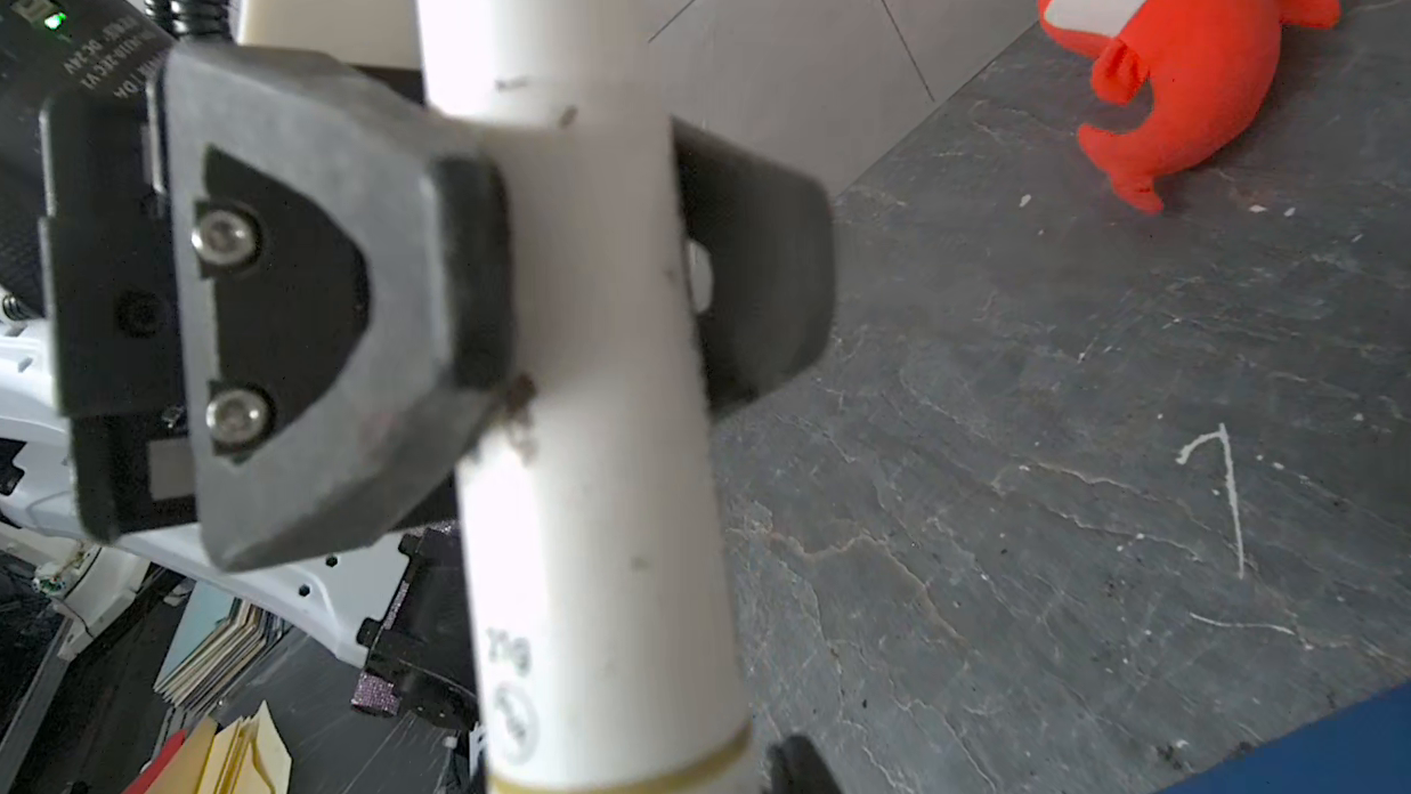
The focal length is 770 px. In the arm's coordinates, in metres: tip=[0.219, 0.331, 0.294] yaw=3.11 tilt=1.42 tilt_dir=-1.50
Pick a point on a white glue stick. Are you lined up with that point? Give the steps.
White glue stick: pixel (588, 475)
Going straight down, the gripper lands: below the image
Error right in the image ≈ 0.026 m
Error up in the image ≈ -0.001 m
Image right, in the arm's axes = (cos(yaw), sin(yaw)) = (cos(3.11), sin(3.11)) = (-1.000, 0.032)
Image up, in the arm's axes = (-sin(yaw), cos(yaw)) = (-0.032, -1.000)
Move = error right * image right + error up * image up = 0.026 * (-1.000, 0.032) + (-0.001) * (-0.032, -1.000) = (-0.026, 0.002) m
Target = tip + move = (0.219, 0.331) + (-0.026, 0.002) = (0.193, 0.333) m
Distance to move = sqrt((-0.026)^2 + 0.002^2) = 0.026 m
Lined up (within 0.02 m)? 0.026 >= 0.02, so no
